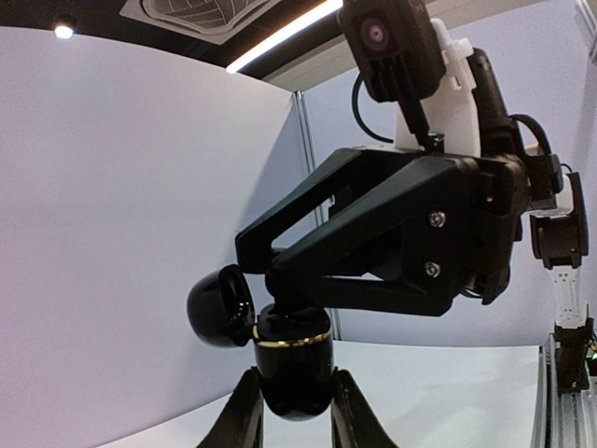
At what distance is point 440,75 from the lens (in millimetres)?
114

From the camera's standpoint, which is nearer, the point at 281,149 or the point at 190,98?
the point at 190,98

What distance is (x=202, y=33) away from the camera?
219.7cm

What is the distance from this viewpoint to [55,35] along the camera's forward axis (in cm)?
50.3

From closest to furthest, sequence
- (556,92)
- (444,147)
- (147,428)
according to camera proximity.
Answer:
(444,147) → (147,428) → (556,92)

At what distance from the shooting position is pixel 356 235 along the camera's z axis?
0.105 meters

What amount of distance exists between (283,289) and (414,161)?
72 mm

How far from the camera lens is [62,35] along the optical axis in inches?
20.31

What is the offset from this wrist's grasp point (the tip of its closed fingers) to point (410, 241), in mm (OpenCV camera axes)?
(44, -45, 25)

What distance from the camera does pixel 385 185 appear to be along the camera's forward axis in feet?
0.373

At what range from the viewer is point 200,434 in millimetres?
548

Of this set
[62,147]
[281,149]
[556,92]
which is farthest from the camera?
[281,149]

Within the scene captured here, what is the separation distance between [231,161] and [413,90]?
2.670ft

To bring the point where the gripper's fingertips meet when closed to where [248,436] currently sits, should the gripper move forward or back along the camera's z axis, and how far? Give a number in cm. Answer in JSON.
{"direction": "back", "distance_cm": 2.5}

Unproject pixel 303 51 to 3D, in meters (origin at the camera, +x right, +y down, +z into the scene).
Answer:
(0.081, -1.793, 3.060)

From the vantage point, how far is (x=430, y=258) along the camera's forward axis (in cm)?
11.6

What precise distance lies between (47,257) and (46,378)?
0.242 meters

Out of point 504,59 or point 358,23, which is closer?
point 358,23

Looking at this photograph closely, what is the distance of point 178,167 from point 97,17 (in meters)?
2.108

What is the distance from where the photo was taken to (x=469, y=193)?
109 millimetres

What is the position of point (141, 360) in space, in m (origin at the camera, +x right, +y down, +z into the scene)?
(-0.342, 0.309, 0.600)

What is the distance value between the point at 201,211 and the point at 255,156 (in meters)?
0.272

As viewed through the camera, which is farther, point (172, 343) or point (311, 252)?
point (172, 343)

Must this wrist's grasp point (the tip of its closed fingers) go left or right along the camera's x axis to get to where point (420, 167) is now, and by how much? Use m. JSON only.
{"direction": "right", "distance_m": 0.047}

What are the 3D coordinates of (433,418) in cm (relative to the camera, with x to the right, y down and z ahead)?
(26.4, 38.0, 49.1)

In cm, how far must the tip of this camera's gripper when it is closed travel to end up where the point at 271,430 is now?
59.6

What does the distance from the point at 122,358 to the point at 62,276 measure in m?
0.215
